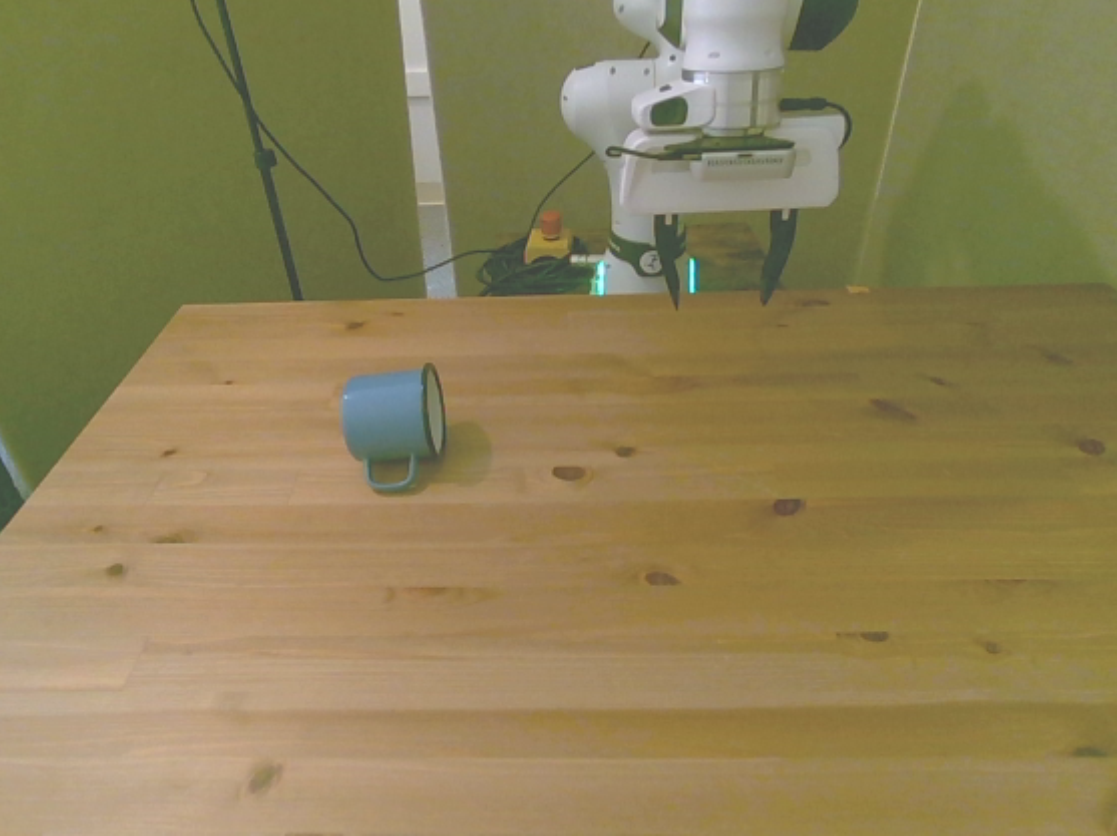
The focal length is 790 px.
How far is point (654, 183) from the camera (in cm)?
71.2
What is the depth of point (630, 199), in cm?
71.8
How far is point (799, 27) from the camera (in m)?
0.713
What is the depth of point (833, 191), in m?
0.710
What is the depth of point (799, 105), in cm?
69.1
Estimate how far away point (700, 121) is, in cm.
66.8
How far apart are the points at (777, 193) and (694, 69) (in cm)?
13.5
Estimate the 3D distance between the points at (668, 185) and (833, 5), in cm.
21.2
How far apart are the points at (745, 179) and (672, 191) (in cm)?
6.4
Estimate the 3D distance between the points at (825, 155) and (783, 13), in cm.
12.9
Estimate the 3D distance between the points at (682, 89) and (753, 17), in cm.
8.2
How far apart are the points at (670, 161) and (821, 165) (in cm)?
13.2
